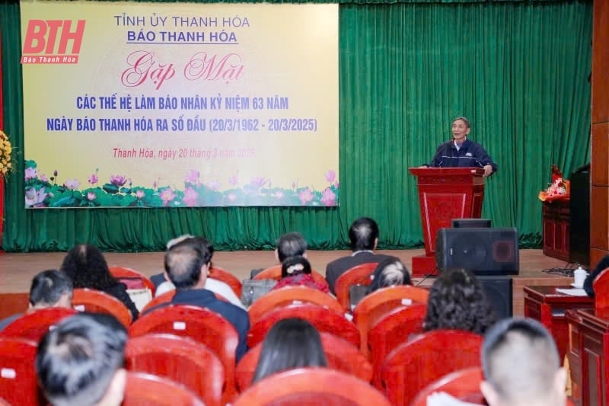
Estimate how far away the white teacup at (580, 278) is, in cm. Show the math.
Opposite edges: (581, 266), (574, 287)
True span ≈ 12.1 cm
Span in the image = √((581 - 574)² + (287 - 266)²) = 22 px
Focal length ≈ 810 px
Depth = focal length · true span / span in the image = 810 · 12.1 / 22 = 445.5 cm
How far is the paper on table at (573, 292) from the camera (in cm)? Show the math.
Opposite edges: (556, 291), (586, 292)
True span ≈ 15.6 cm
Span in the image = √((586 - 556)² + (292 - 291)²) = 30 px
Depth = focal length · true span / span in the image = 810 · 15.6 / 30 = 421.2 cm
